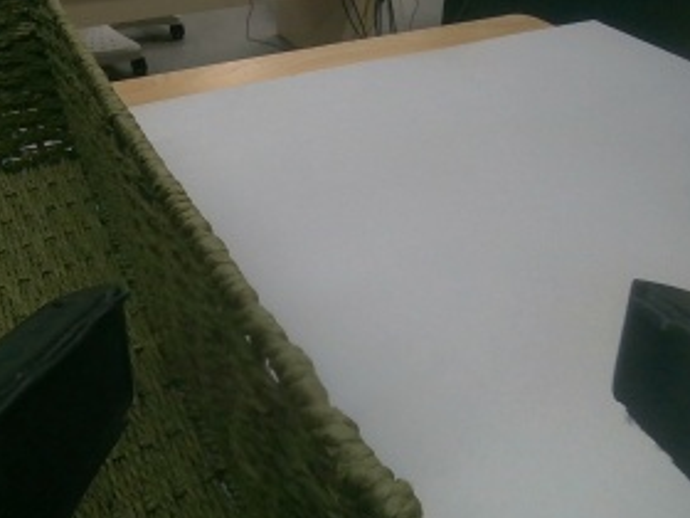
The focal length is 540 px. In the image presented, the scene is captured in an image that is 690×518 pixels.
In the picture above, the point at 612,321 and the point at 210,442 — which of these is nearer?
the point at 210,442

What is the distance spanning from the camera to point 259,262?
296mm

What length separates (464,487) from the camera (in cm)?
21.0

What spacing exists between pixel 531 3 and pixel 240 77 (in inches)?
40.89

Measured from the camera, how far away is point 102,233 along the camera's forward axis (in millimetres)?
296

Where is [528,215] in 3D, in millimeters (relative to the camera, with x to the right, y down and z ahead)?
(118, -28, 352)

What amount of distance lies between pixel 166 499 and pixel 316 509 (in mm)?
108

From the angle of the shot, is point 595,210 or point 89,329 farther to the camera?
point 595,210

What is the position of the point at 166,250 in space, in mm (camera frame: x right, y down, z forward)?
(-56, -3, 165)

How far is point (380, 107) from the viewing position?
0.45 m

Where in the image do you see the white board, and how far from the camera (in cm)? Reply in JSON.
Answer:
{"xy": [479, 223], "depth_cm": 34.2}

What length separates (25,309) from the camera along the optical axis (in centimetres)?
25.1

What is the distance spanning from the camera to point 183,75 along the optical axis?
1.660ft

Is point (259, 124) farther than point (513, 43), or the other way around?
point (513, 43)

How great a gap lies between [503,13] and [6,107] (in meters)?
1.32

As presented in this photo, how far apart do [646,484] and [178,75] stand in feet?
1.58

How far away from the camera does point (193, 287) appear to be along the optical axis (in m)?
0.15

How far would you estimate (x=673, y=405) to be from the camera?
0.266 feet
